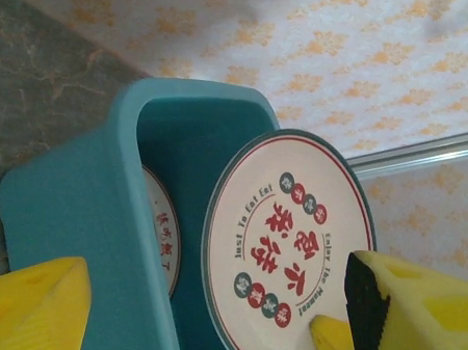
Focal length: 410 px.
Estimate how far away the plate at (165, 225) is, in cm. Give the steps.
True span: about 11.4 cm
Edge pixels: (157, 178), (176, 281)
Span in the image = sqrt((176 - 157)^2 + (281 - 178)^2) = 105 px
Distance = focal length * true span / span in the image = 410 * 11.4 / 105 = 44.5 cm
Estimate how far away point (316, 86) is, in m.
0.608
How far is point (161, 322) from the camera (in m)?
0.220
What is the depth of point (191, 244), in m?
0.469
